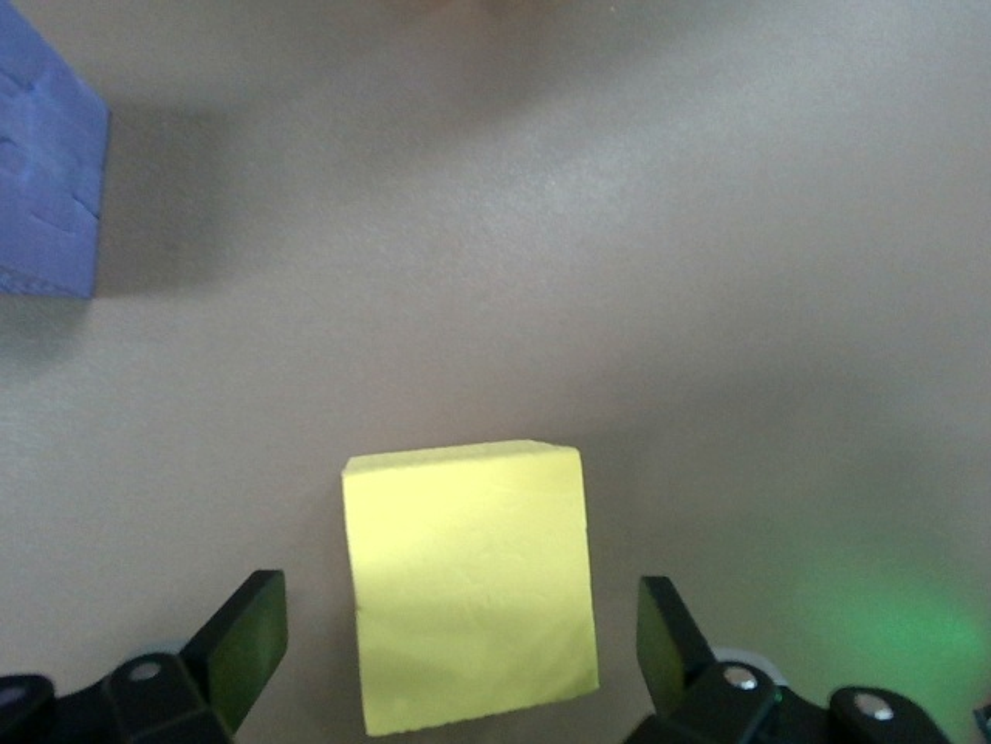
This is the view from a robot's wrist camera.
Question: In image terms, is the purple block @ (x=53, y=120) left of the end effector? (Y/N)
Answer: Y

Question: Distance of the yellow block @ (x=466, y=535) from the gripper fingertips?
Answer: 3.1 cm in a straight line.

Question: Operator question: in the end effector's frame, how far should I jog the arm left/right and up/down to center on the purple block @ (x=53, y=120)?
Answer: The gripper should go 11.0 cm left and 13.2 cm up.

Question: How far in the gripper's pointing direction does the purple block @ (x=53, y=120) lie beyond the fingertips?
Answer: Still 0.7 cm.

